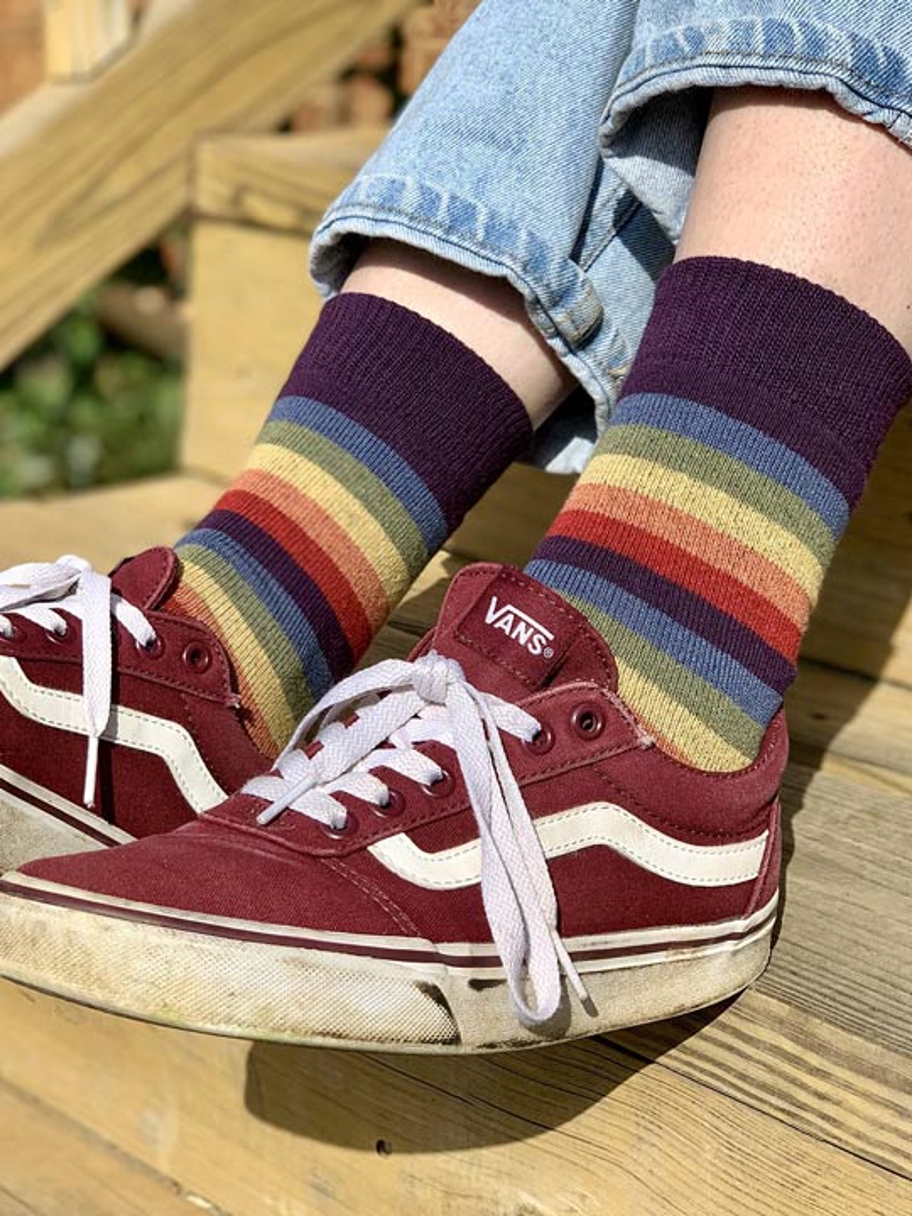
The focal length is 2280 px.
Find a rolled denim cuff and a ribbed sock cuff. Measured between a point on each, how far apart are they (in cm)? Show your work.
Rolled denim cuff: at (477, 252), depth ≈ 88.8 cm
Ribbed sock cuff: at (414, 394), depth ≈ 90.9 cm
Offset in the image plane ≈ 5.9 cm
Depth offset = 90.9 − 88.8 = 2.1 cm
Total distance = √(offset in the image plane² + depth offset²) = √(5.9² + 2.1²) = 6.3 cm
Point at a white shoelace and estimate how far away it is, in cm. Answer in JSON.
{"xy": [487, 784], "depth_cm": 77.3}
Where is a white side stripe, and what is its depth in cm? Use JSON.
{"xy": [583, 836], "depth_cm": 78.8}
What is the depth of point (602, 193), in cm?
92.1
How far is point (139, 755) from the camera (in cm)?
84.6
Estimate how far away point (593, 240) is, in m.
0.923
